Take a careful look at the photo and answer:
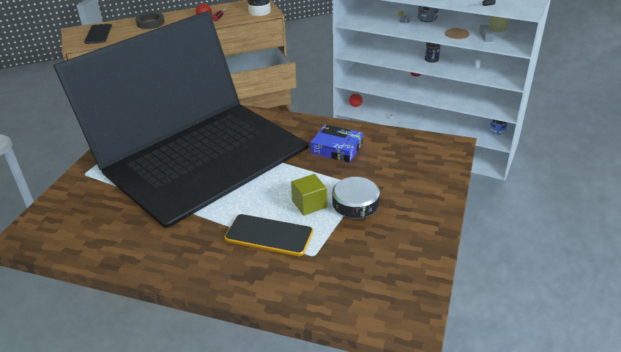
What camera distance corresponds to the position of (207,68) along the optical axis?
50.71 inches

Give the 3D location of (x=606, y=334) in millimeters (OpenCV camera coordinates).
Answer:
(910, 485, 1803)

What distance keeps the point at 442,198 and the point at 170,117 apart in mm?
588

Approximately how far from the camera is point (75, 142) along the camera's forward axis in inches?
107.46

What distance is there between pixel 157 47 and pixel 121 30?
1.138 m

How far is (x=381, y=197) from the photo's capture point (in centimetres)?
109.0

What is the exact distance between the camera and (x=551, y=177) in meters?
2.422

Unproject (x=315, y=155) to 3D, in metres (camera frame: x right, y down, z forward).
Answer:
(0.011, -0.043, 1.204)

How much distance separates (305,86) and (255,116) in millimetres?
1816

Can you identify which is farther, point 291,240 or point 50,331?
point 50,331

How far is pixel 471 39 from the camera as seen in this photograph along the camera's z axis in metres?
2.216

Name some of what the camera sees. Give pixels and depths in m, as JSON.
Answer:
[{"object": "phone", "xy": [269, 235], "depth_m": 1.006}, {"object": "box", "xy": [336, 143], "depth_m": 1.184}]

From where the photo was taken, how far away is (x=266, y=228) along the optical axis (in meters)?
1.019

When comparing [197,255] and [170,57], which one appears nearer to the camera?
[197,255]

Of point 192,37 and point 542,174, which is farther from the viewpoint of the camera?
point 542,174

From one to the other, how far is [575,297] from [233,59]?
155.2cm

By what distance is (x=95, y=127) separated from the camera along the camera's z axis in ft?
3.763

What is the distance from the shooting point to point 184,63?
1251 millimetres
